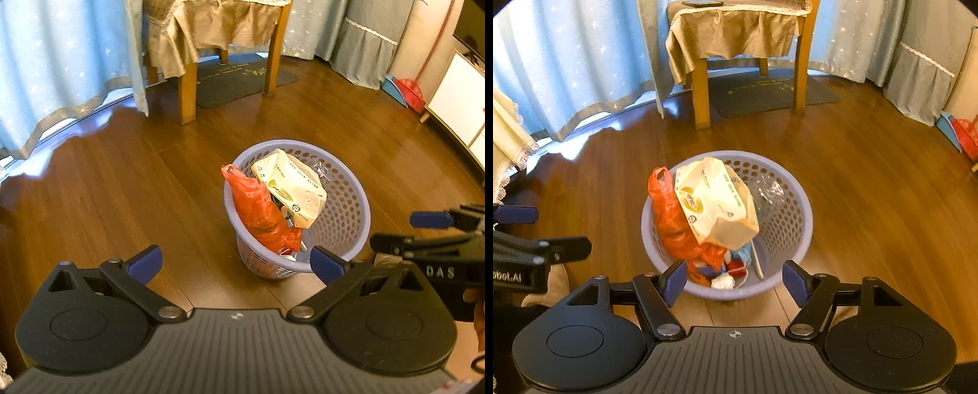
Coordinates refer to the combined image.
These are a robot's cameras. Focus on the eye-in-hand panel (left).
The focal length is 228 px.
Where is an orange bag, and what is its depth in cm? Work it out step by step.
Location: (258, 209)
Edge pixels: (242, 222), (271, 199)
Span in the image = √((271 - 242)² + (222 - 199)²) = 37 px
True span ≈ 5.1 cm
Distance from the camera = focal length · true span / span in the image = 228 · 5.1 / 37 = 31.4 cm
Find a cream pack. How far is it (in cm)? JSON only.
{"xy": [293, 188], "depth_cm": 31.2}
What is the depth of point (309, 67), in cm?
117.1
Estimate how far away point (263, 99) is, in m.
0.85
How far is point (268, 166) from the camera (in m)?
0.32
